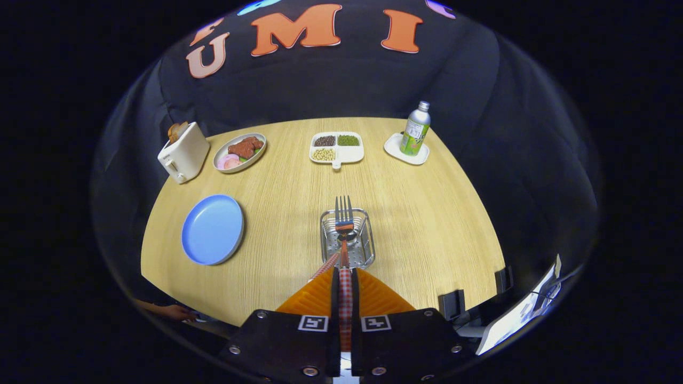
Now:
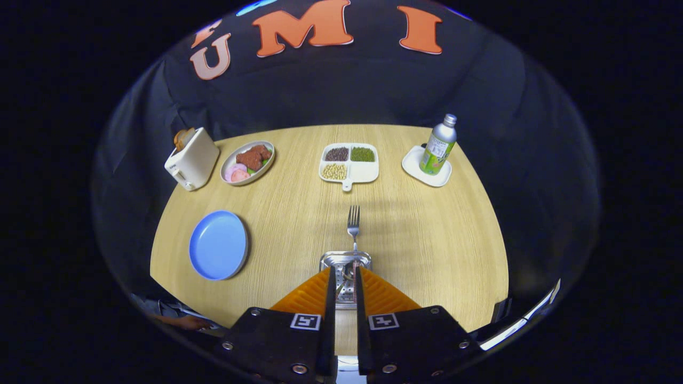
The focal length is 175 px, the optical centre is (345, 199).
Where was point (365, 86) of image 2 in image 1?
[349, 82]
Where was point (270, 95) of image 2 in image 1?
[260, 91]
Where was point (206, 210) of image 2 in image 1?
[200, 197]
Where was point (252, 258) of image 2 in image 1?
[248, 238]
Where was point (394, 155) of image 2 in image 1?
[376, 141]
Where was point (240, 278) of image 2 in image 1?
[236, 259]
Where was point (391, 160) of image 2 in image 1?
[374, 145]
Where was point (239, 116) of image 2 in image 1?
[229, 112]
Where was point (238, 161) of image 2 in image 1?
[230, 152]
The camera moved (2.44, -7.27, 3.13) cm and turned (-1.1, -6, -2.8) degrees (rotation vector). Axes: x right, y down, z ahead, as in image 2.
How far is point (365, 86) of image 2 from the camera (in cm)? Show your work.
In image 1: (349, 82)
Lens distortion: too large to triangulate
Depth ~ 50.0 cm
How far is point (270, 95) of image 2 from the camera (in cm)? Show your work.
In image 1: (260, 91)
Lens distortion: too large to triangulate
Depth ~ 54.7 cm
